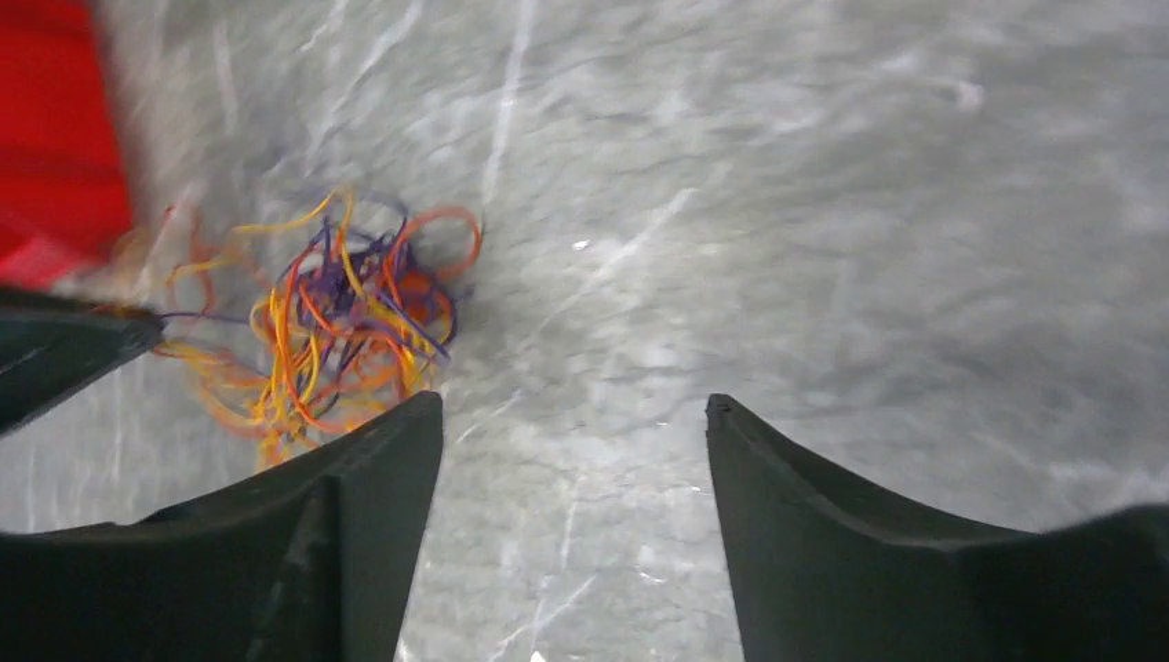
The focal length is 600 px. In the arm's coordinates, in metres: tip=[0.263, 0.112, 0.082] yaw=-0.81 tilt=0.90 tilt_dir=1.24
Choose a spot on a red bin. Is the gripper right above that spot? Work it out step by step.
Red bin: pixel (62, 178)
Where the gripper would land: (683, 362)
Error right in the picture ≈ -0.371 m
Error up in the picture ≈ 0.086 m
Picture right, in the arm's axes = (cos(yaw), sin(yaw)) = (cos(-0.81), sin(-0.81)) = (0.689, -0.724)
Picture up, in the arm's axes = (-sin(yaw), cos(yaw)) = (0.724, 0.689)
Move = error right × picture right + error up × picture up = -0.371 × (0.689, -0.724) + 0.086 × (0.724, 0.689) = (-0.193, 0.328) m
New position = tip + move = (0.263, 0.112) + (-0.193, 0.328) = (0.070, 0.440) m
Distance to move = √((-0.193)² + 0.328²) = 0.381 m
Lined up (within 0.02 m)? 0.381 ≥ 0.02, so no
